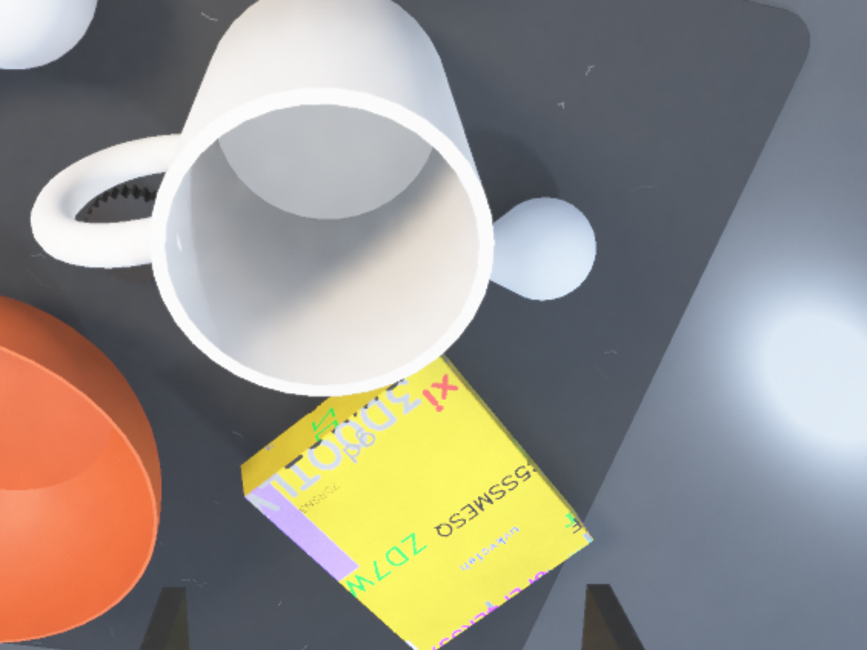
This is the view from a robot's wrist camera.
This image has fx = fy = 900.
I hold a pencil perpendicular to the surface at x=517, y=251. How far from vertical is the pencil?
42 deg
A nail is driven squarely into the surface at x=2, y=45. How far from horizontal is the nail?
56 deg
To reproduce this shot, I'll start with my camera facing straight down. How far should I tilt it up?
32 deg
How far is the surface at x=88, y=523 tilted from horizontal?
55 deg
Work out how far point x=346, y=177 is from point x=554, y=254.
6.6 cm
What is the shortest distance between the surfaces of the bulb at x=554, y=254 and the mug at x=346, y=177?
1.2 cm
